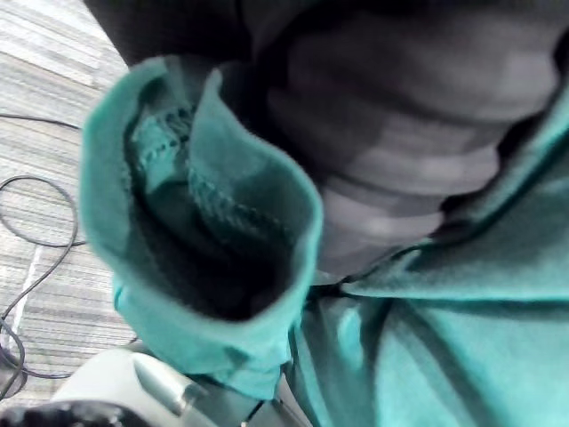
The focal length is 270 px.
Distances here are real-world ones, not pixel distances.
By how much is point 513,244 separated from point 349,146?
0.047m

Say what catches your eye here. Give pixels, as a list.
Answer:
- cloth (214,268)

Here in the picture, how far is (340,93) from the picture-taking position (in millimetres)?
61

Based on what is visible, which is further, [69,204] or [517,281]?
[69,204]

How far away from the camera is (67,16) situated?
0.527 meters

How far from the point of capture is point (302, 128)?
0.066 meters

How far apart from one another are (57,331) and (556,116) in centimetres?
68.4

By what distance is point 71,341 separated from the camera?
49.4cm

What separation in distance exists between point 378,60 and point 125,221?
7.3 cm

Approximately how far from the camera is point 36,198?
0.490 metres

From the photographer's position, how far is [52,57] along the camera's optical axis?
51.3 cm

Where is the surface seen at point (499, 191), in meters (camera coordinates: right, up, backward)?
(0.050, 0.007, -0.065)

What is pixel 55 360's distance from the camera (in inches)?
18.95

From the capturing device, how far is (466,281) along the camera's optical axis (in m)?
0.067

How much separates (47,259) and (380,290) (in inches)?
24.53

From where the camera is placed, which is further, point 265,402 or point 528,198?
point 265,402

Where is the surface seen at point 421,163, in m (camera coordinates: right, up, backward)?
(0.031, 0.014, -0.065)
